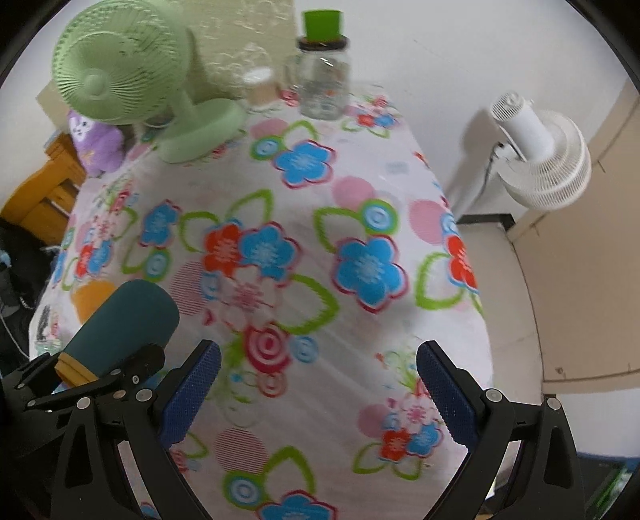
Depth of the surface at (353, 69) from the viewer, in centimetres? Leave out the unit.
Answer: 37.0
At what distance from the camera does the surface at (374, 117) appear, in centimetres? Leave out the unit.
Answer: 35.0
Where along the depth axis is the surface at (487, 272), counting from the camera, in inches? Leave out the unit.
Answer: 40.2
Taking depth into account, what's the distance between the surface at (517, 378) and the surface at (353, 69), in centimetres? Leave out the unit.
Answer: 139.7
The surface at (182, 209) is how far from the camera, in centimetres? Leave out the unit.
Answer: 30.2
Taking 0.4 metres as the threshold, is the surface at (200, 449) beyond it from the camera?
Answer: no
